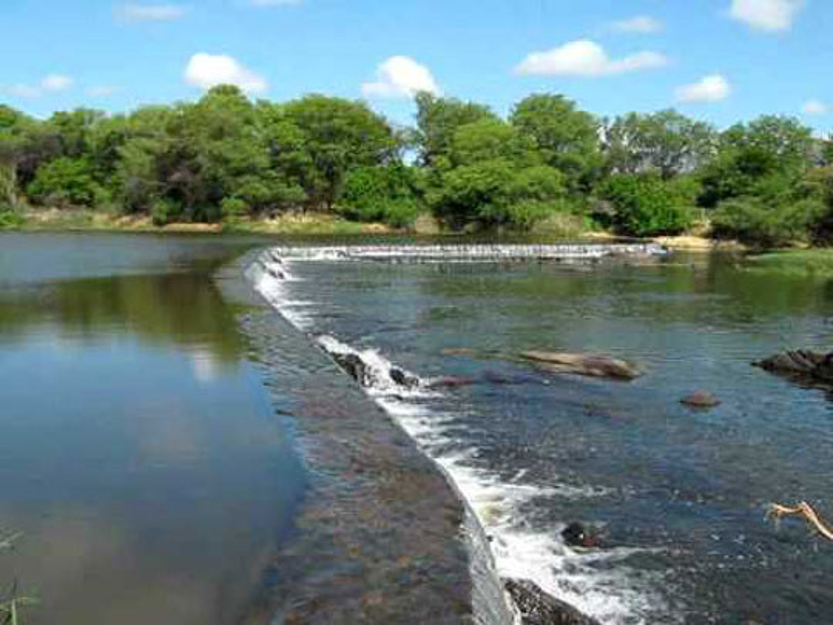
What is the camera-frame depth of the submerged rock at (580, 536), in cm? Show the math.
Opposite edges: (560, 534), (598, 539)
Actual span across the view ~ 33.8 cm
Span in pixels = sqrt((598 - 560)**2 + (539 - 534)**2) = 38 px
Focal length ~ 910 px
Distance = focal length * actual span / span in pixels = 910 * 33.8 / 38 = 809.4 cm
